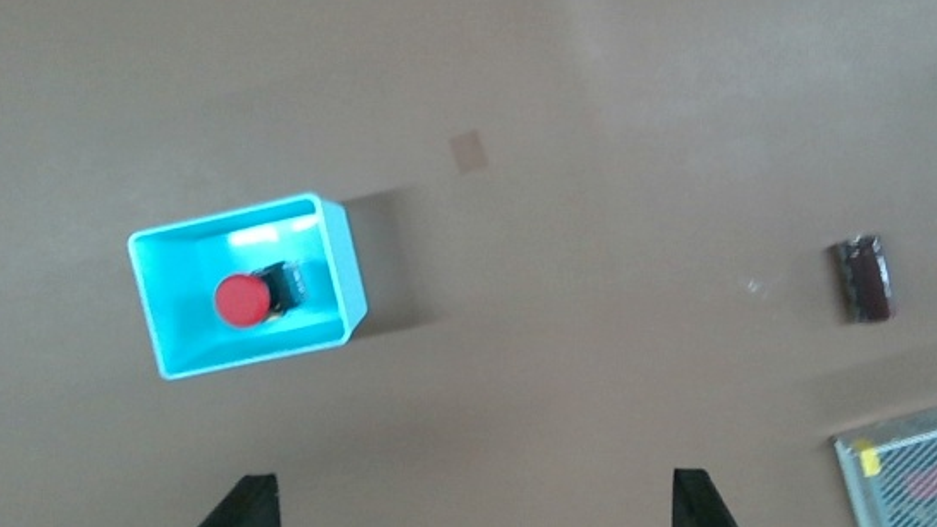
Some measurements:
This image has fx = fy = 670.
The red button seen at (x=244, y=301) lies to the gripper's left.
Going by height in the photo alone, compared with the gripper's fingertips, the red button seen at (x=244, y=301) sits higher.
